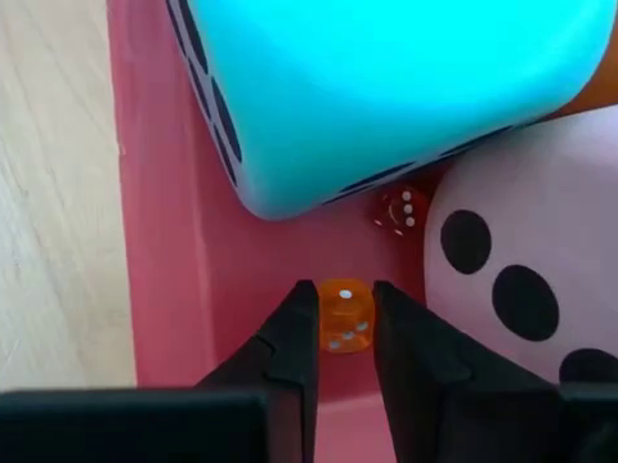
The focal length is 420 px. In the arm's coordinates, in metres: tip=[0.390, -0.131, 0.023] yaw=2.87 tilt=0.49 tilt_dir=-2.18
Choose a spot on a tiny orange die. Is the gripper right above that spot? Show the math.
Tiny orange die: pixel (345, 317)
Where the gripper would land: (350, 299)
Error right in the image ≈ -0.002 m
Error up in the image ≈ -0.005 m
Image right, in the arm's axes = (cos(yaw), sin(yaw)) = (cos(2.87), sin(2.87)) = (-0.963, 0.268)
Image up, in the arm's axes = (-sin(yaw), cos(yaw)) = (-0.268, -0.963)
Move = error right · image right + error up · image up = -0.002 · (-0.963, 0.268) + (-0.005) · (-0.268, -0.963) = (0.003, 0.004) m
Goal = tip + move = (0.390, -0.131) + (0.003, 0.004) = (0.393, -0.127) m
Length of the move = √(0.003² + 0.004²) = 0.005 m
Lined up (within 0.02 m)? 0.005 < 0.02, so yes
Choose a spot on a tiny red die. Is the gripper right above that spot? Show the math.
Tiny red die: pixel (399, 211)
Where the gripper would land: (350, 299)
Error right in the image ≈ 0.026 m
Error up in the image ≈ 0.028 m
Image right, in the arm's axes = (cos(yaw), sin(yaw)) = (cos(2.87), sin(2.87)) = (-0.963, 0.268)
Image up, in the arm's axes = (-sin(yaw), cos(yaw)) = (-0.268, -0.963)
Move = error right · image right + error up · image up = 0.026 · (-0.963, 0.268) + 0.028 · (-0.268, -0.963) = (-0.033, -0.020) m
Goal = tip + move = (0.390, -0.131) + (-0.033, -0.020) = (0.357, -0.151) m
Length of the move = √((-0.033)² + (-0.020)²) = 0.039 m
Lined up (within 0.02 m)? 0.039 ≥ 0.02, so no
